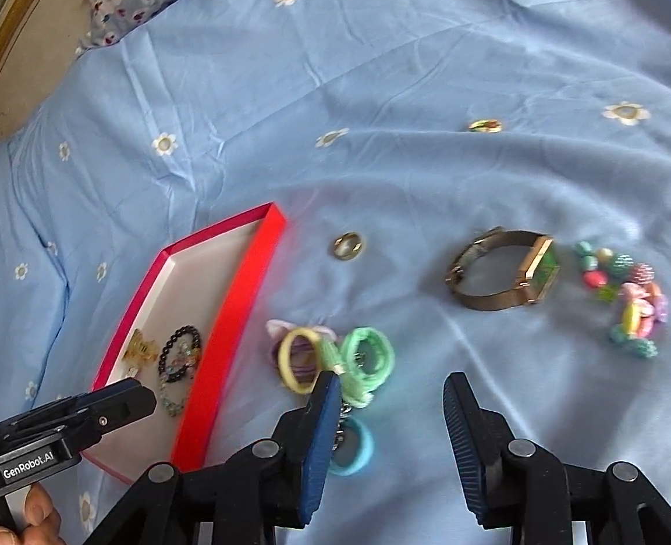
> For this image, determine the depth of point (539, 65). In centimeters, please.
About 31.5cm from the camera.
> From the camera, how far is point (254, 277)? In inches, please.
Estimated at 12.2in.
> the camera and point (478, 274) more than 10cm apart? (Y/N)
Y
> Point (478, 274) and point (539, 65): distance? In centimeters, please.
Around 30.9cm, point to point.
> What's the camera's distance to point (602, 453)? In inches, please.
3.8in.
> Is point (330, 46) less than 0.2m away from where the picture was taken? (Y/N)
N
